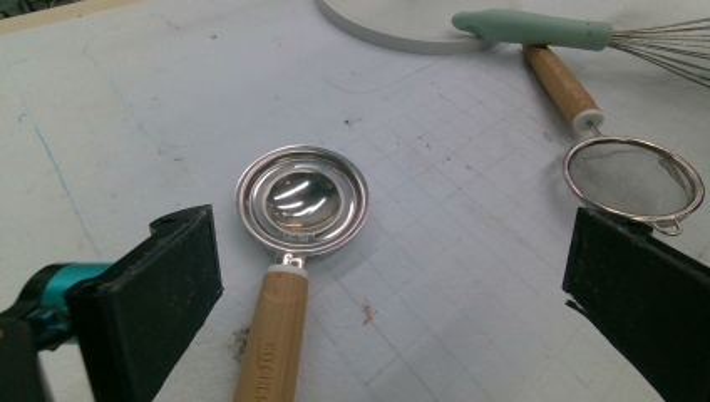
The image puts the spot at x=141, y=42 at a depth of 30 cm.
Of the spot at x=265, y=20 and the spot at x=473, y=277, the more remote from the camera is the spot at x=265, y=20.
From the look of it, the spot at x=578, y=337 is 18 cm from the camera.
The segment joining the spot at x=473, y=277 and the spot at x=638, y=278 has a length of 13 cm.
As the crow flies, the spot at x=556, y=62 to the spot at x=265, y=20 is 25 cm.
The distance between the lens and the spot at x=638, y=278 is 7 cm.
